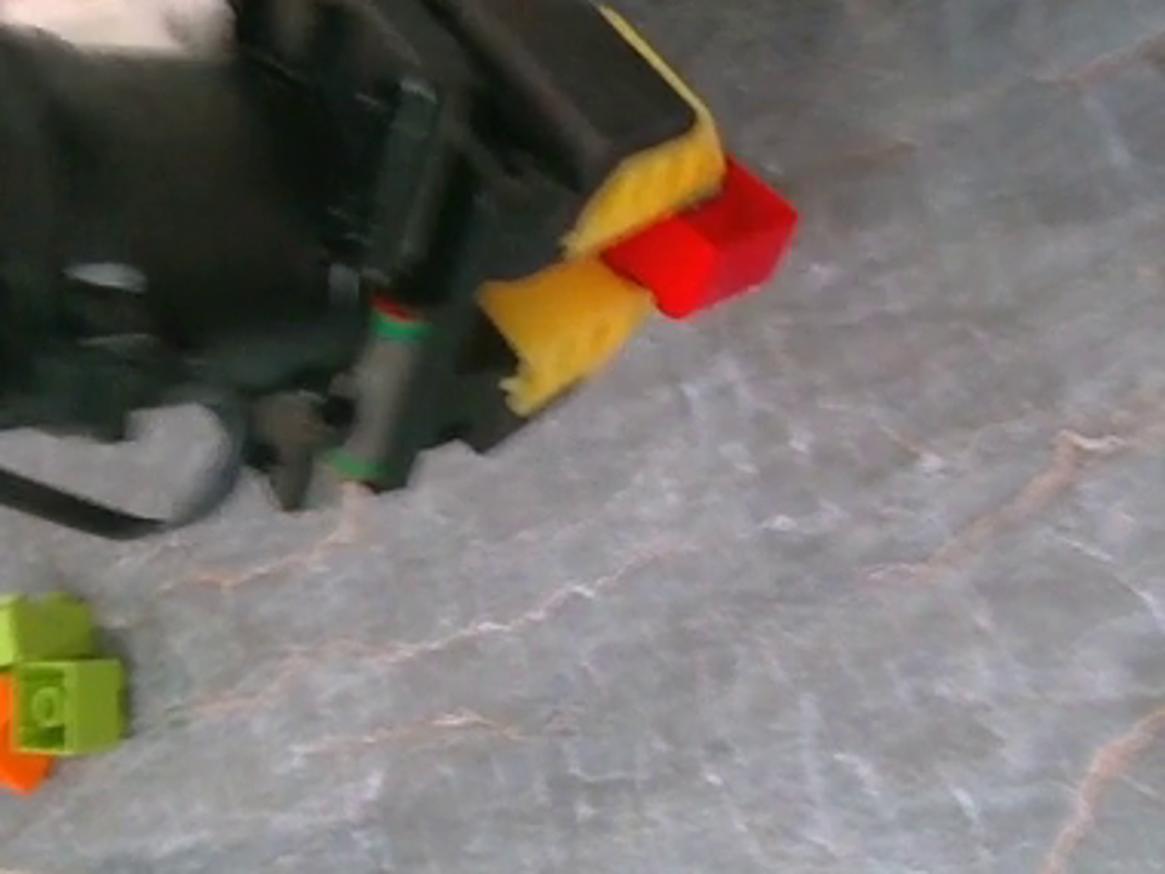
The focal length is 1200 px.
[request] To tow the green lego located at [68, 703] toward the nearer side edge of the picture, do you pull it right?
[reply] no
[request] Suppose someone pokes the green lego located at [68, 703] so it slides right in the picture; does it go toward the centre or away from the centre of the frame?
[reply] toward the centre
